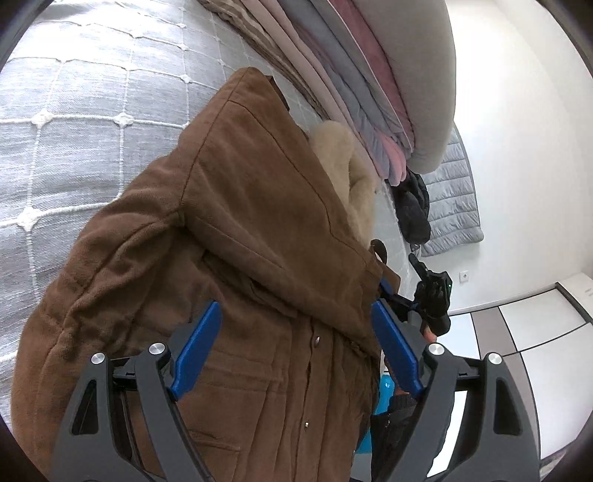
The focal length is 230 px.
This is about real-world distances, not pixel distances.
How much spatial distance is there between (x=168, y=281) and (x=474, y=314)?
2.617m

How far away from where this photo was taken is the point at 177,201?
0.138 m

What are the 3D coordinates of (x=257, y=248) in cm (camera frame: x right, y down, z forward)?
(-3.6, 0.6, 21.6)

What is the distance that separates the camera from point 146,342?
10.5 cm

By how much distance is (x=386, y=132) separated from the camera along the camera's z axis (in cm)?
67.7

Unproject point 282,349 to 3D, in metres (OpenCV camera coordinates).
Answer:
(-0.013, 0.110, 0.217)

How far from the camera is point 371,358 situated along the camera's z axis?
1.464ft

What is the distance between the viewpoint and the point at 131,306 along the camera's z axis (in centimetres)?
9.9

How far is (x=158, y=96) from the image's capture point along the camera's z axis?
0.176 m

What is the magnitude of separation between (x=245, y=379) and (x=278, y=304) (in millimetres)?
86

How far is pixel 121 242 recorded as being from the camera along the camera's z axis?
0.333ft

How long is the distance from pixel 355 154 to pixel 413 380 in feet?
1.690

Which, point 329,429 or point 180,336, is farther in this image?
point 329,429

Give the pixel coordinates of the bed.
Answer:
(74, 111)

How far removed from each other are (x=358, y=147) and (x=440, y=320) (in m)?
0.541

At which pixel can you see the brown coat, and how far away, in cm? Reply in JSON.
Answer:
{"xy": [237, 237], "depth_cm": 19.4}

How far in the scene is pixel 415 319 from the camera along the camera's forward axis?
415mm

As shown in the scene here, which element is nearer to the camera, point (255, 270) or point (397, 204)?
point (255, 270)

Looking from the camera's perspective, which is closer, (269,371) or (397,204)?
(269,371)
